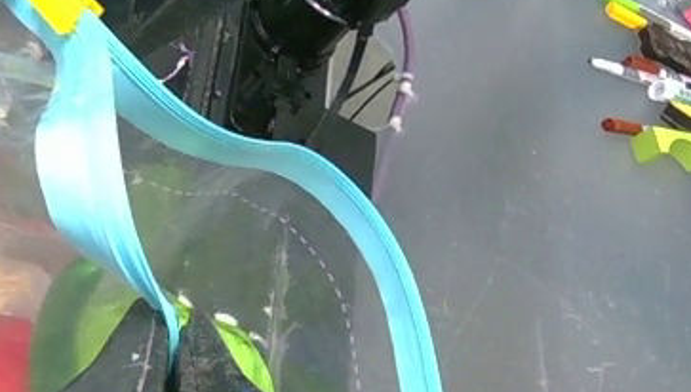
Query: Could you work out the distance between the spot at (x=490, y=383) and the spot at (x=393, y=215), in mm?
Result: 129 mm
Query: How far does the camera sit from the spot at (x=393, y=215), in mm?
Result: 588 mm
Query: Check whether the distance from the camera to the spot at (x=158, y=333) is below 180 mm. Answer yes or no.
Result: Yes
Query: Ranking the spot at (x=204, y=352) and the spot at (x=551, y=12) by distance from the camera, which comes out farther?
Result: The spot at (x=551, y=12)
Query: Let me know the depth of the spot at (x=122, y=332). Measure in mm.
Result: 122 mm
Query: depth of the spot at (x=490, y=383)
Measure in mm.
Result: 574 mm
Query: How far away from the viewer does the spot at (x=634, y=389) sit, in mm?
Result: 655 mm
